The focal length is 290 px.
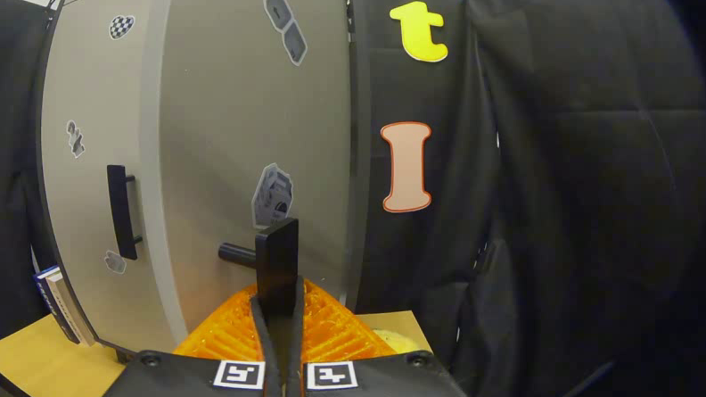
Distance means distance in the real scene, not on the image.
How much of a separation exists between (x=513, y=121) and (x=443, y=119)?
0.209 metres

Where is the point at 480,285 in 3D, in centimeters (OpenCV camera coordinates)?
(38.6, 29.3, 75.3)

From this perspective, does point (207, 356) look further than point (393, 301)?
No

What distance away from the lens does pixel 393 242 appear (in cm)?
75.3

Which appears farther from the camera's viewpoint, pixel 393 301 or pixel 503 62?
pixel 393 301

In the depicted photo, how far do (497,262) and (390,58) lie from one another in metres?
0.690

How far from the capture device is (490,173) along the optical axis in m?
0.701

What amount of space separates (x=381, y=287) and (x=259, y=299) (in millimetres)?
724

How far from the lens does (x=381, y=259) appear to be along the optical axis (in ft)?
2.501

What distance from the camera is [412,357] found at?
0.244 ft

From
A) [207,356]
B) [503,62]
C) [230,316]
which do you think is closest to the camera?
[207,356]

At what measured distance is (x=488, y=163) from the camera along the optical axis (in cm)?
69.5

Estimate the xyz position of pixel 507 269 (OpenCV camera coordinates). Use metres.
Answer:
(0.461, 0.244, 0.726)

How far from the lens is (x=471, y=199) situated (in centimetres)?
72.6

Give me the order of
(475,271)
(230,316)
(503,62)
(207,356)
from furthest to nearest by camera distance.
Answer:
(475,271), (503,62), (230,316), (207,356)

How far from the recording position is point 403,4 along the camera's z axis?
1.996ft

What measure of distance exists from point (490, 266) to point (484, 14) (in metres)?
0.798

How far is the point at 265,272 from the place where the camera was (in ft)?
0.364

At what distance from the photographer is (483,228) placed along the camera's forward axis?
749mm

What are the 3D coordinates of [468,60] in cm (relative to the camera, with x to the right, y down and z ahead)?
(33.8, -39.7, 64.6)

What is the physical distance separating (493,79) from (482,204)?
37.9 cm
